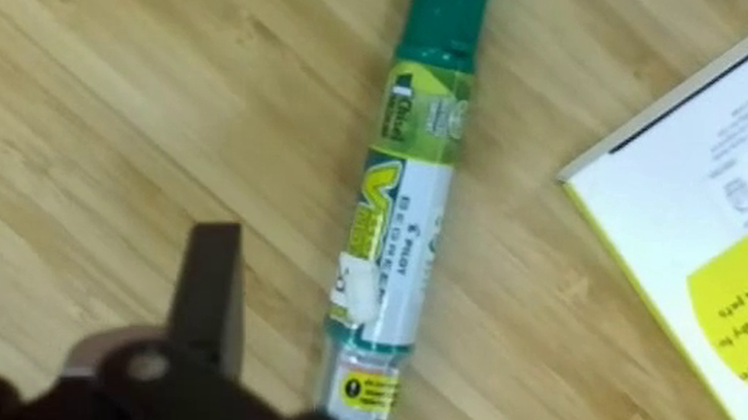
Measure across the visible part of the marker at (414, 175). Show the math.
Physical size ≈ 2.0 cm
Edges: (365, 163), (448, 184)
Apparent size = sqrt((448 - 365)^2 + (184 - 163)^2) = 86 px
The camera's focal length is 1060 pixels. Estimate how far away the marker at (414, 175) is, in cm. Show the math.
Depth = focal length * physical size / apparent size = 1060 * 2.0 / 86 = 24.7 cm
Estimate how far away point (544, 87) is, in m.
0.261
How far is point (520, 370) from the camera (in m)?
0.269
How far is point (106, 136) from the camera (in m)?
0.259
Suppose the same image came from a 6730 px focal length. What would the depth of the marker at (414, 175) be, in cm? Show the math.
Depth = focal length * physical size / apparent size = 6730 * 2.0 / 86 = 156.5 cm
